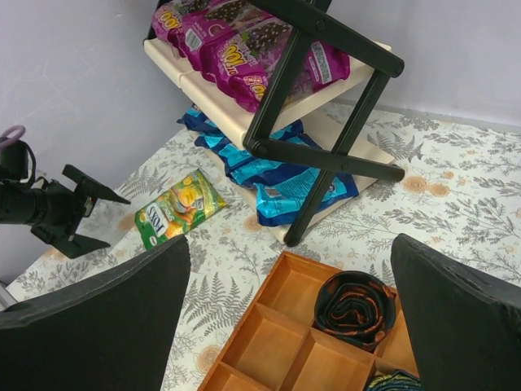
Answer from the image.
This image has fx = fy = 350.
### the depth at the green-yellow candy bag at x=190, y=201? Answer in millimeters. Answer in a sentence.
The distance from the camera to the green-yellow candy bag at x=190, y=201 is 668 millimeters.

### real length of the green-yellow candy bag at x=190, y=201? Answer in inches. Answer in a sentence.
The overall length of the green-yellow candy bag at x=190, y=201 works out to 6.3 inches.

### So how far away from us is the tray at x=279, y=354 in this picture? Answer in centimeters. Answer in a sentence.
The tray at x=279, y=354 appears at a camera distance of 46.3 centimeters.

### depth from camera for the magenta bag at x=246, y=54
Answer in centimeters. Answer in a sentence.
In camera coordinates, the magenta bag at x=246, y=54 has a depth of 43.8 centimeters.

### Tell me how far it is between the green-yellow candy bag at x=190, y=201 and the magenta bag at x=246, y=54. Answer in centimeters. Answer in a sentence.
The vector from the green-yellow candy bag at x=190, y=201 to the magenta bag at x=246, y=54 has a length of 32.4 centimeters.

